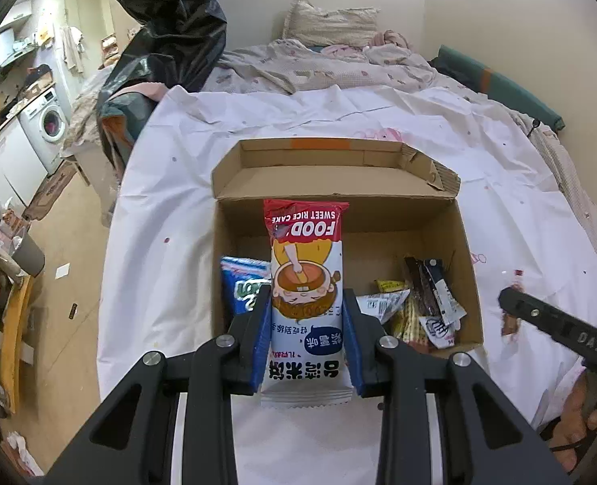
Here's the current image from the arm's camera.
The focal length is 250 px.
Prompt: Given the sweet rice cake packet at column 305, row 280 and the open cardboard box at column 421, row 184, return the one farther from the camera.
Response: open cardboard box

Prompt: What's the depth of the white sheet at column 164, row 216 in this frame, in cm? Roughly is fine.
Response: 39

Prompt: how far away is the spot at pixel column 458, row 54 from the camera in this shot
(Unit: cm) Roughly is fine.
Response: 88

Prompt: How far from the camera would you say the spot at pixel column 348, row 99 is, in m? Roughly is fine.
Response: 0.70

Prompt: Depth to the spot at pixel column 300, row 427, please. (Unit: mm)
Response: 230

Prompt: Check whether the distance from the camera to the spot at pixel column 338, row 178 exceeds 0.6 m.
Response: No.

